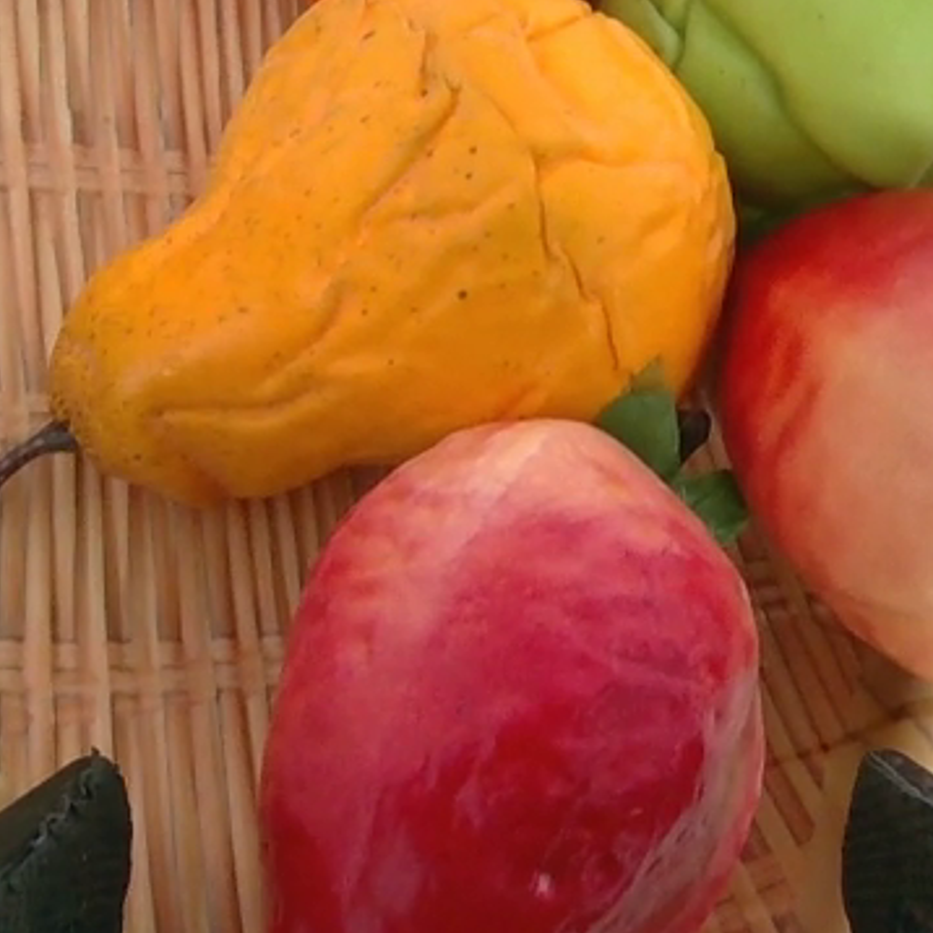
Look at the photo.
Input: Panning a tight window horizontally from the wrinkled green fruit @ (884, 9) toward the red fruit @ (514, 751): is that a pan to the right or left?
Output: left
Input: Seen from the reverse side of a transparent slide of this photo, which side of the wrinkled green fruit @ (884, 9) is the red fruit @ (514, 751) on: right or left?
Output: right
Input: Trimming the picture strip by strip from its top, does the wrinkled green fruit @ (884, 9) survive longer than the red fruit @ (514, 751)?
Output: no
